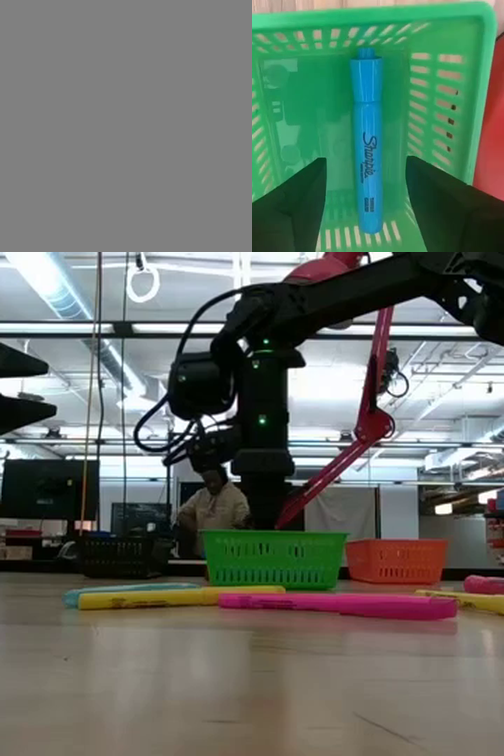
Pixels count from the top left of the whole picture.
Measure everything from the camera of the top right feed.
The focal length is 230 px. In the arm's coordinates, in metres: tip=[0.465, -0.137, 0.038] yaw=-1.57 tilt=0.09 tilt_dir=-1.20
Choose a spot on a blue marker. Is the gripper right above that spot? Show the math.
Blue marker: pixel (367, 141)
Spot straight below the gripper: (360, 145)
Gap right in the picture ≈ 0.004 m
Gap up in the picture ≈ 0.004 m
Picture right, in the arm's axes = (cos(yaw), sin(yaw)) = (cos(-1.57), sin(-1.57)) = (0.001, -1.000)
Picture up, in the arm's axes = (-sin(yaw), cos(yaw)) = (1.000, 0.001)
Move = gap right · picture right + gap up · picture up = 0.004 · (0.001, -1.000) + 0.004 · (1.000, 0.001) = (0.004, -0.004) m
New position = tip + move = (0.465, -0.137) + (0.004, -0.004) = (0.469, -0.141) m
Length of the move = √(0.004² + (-0.004)²) = 0.006 m
Lined up (within 0.02 m)? 0.006 < 0.02, so yes
